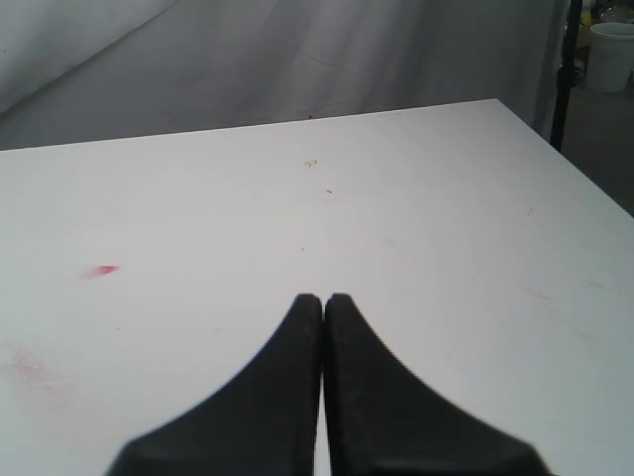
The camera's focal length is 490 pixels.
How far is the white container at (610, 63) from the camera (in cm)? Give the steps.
Physical size ≈ 35.1 cm
Opposite edges: (607, 92), (614, 22)
Size in the image = √((614 − 607)² + (92 − 22)²) = 70 px
Distance = focal length × physical size / size in the image = 490 × 35.1 / 70 = 245.7 cm
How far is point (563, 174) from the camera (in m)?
0.510
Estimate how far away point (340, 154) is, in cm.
58.8
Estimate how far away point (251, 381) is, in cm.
7.6
